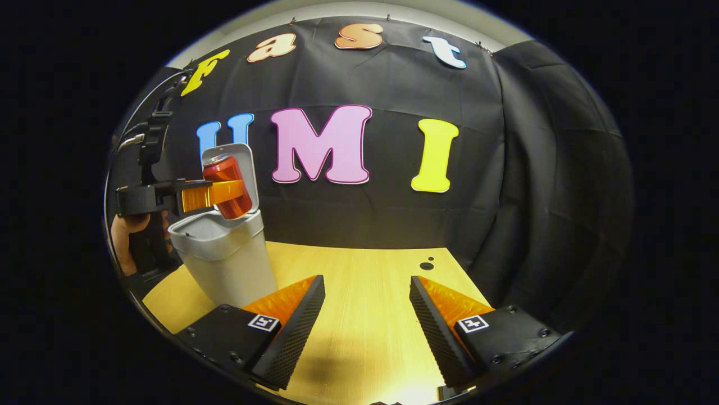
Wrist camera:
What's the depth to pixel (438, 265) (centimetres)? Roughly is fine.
Approx. 62 cm
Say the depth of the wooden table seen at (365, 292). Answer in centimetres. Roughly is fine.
Approx. 49 cm
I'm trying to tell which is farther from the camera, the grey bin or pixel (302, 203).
Pixel (302, 203)
